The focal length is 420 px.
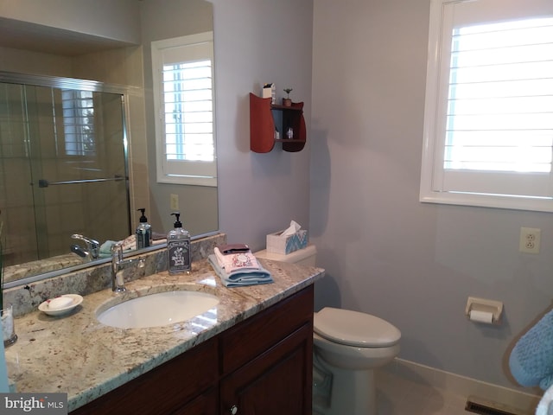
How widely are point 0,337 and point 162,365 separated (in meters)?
0.48

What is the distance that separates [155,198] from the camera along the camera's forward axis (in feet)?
5.60

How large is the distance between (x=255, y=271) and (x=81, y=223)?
63 centimetres

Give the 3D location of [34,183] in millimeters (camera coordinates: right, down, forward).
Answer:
(-769, -76, 1334)

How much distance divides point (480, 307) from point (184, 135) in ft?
5.79

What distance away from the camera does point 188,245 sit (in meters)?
1.68

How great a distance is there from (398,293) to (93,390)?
6.46ft

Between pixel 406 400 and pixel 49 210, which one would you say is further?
pixel 406 400

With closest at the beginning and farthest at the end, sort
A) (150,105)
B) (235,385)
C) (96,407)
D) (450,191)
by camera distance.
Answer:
(96,407) < (235,385) < (150,105) < (450,191)

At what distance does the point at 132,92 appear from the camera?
158 centimetres

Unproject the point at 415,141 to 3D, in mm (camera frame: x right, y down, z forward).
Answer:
(772, -368, 2330)

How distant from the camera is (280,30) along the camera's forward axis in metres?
2.28

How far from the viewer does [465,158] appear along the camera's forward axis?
87.3 inches

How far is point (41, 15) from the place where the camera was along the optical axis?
128 cm

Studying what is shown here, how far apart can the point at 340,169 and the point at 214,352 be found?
5.32 ft

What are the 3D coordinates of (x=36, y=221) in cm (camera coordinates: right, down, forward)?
(-76, 5, 133)

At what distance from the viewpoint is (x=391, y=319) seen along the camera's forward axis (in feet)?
8.32

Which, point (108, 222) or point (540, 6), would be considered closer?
point (108, 222)

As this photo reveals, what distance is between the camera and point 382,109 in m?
2.41

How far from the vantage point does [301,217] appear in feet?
8.76

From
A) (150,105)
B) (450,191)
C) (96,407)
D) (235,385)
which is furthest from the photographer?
(450,191)

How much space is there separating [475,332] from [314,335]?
927mm

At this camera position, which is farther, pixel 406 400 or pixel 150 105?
pixel 406 400
